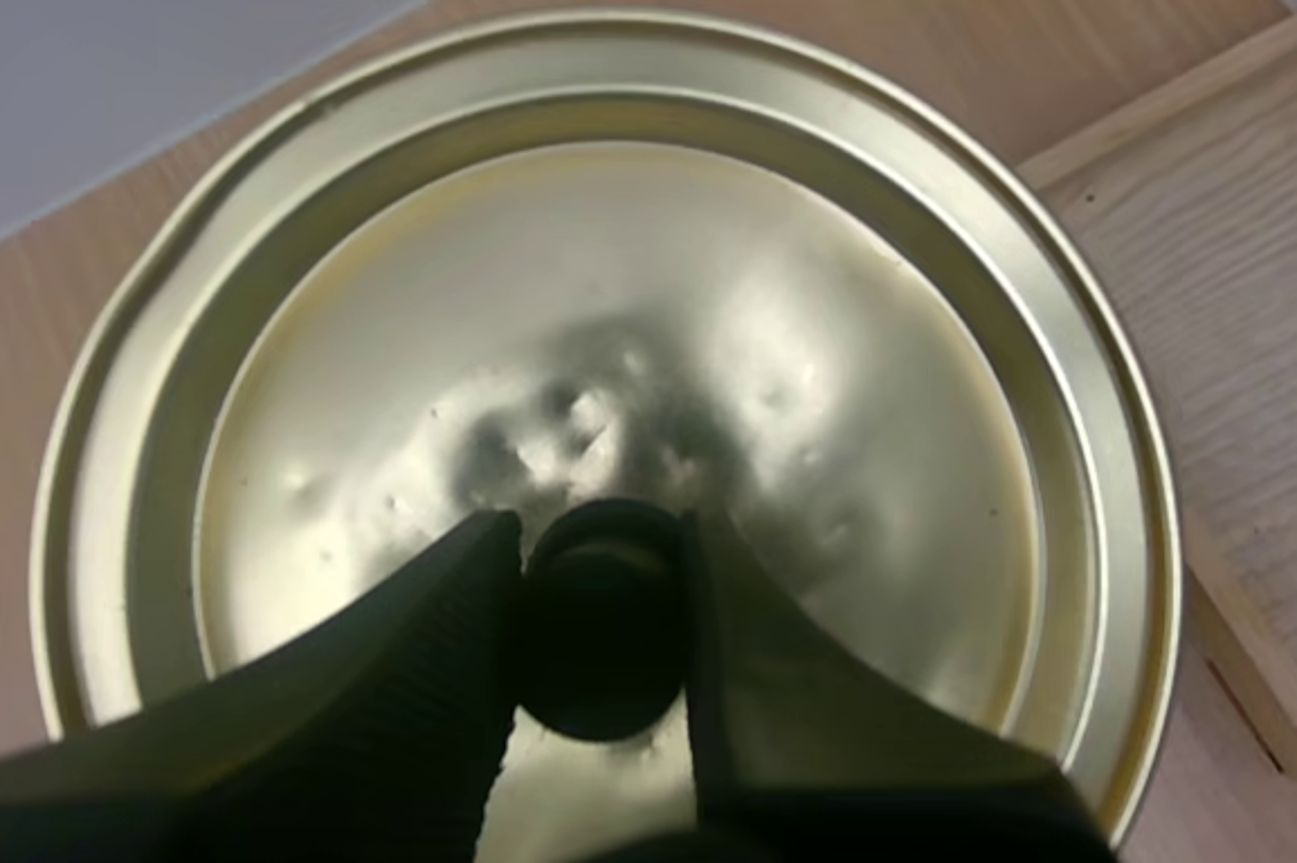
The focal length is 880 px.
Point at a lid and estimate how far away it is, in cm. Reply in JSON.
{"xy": [556, 261], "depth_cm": 15.2}
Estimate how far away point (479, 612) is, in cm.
10.1
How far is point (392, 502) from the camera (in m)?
0.148
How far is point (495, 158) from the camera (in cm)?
15.2
